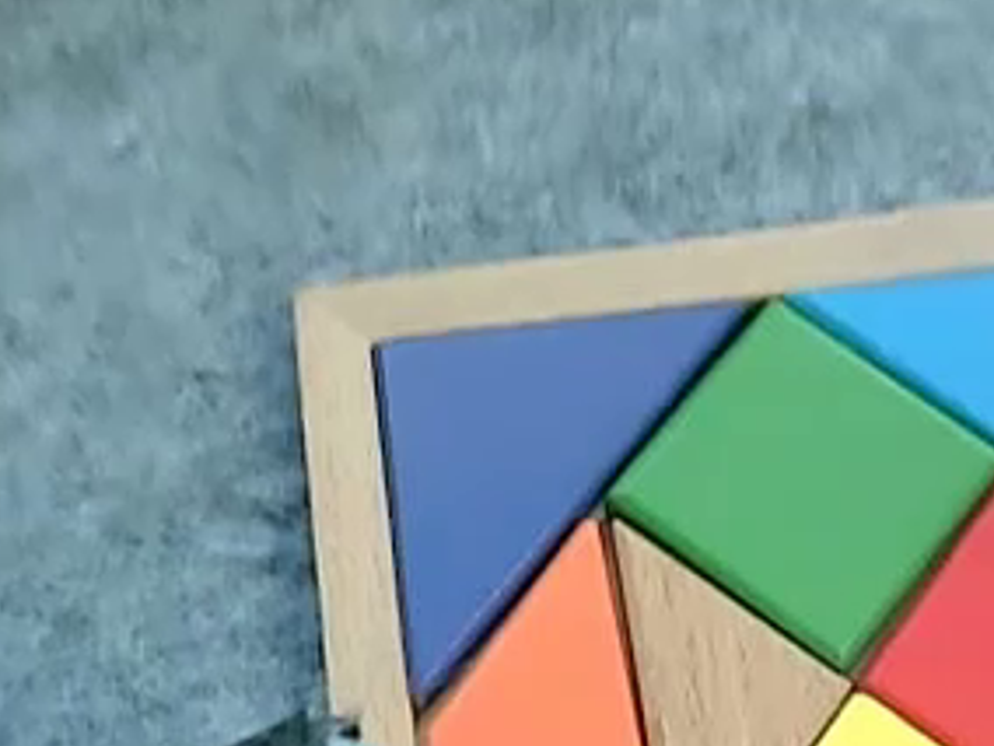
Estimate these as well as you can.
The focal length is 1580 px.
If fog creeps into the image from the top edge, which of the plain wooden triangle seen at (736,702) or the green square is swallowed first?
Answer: The green square
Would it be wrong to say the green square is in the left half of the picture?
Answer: Yes
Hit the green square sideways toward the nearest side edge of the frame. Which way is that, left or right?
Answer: Right
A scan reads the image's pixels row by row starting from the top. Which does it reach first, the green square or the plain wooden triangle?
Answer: The green square
